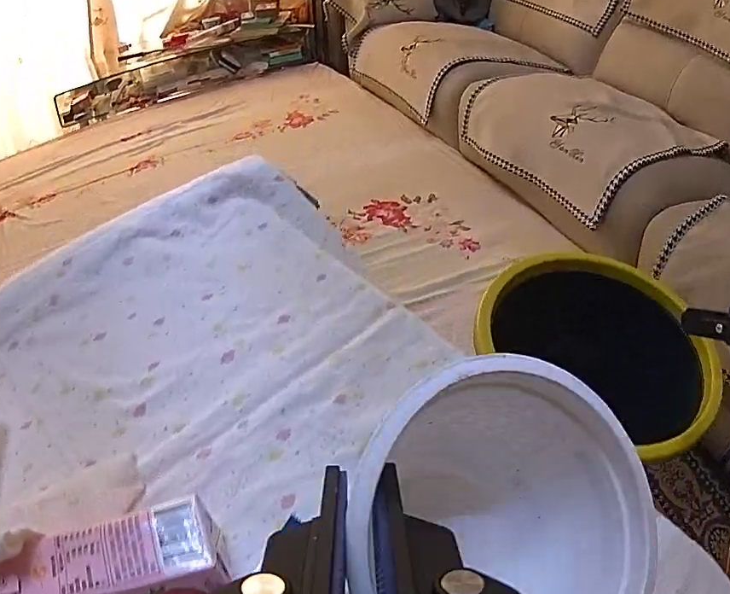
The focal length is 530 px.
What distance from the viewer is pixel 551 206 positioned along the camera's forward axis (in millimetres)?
1294

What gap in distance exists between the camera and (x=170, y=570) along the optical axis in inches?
8.02

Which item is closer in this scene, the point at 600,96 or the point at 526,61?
the point at 600,96

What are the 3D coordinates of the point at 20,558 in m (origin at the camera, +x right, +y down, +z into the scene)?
(-0.175, 0.127, 0.198)

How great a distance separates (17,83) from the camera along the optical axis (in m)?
2.016

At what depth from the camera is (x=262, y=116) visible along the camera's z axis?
1.910 m

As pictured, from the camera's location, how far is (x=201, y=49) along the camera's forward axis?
2.203 meters

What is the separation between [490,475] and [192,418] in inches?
9.21

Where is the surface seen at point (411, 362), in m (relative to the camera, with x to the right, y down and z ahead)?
(0.032, 0.044, 0.355)

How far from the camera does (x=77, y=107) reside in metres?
2.100

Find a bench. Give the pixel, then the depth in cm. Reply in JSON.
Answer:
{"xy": [152, 325], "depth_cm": 38.1}

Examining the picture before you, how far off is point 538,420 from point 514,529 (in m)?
0.034

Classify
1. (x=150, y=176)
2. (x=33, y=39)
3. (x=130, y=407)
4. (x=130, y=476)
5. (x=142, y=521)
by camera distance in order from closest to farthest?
1. (x=142, y=521)
2. (x=130, y=476)
3. (x=130, y=407)
4. (x=150, y=176)
5. (x=33, y=39)

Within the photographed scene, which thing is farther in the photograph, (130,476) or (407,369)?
(407,369)

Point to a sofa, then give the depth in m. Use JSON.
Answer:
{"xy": [655, 52], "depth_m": 1.379}

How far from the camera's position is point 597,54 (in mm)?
1591

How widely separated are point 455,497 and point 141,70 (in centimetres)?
257.6

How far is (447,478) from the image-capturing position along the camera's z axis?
141mm

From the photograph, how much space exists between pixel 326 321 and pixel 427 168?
4.185ft

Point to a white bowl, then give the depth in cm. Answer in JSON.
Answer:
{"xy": [518, 479], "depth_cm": 14.3}
